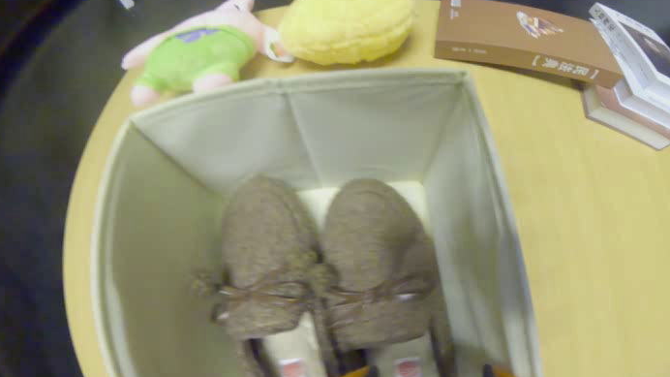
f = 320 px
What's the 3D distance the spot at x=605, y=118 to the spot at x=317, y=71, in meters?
Around 0.40 m.
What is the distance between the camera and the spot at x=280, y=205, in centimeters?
Around 26 cm.
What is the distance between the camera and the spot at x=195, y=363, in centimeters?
Around 19 cm.
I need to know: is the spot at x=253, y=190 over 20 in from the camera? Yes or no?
No.
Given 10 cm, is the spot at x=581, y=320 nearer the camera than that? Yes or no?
No.
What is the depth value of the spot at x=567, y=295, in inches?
Around 9 in.
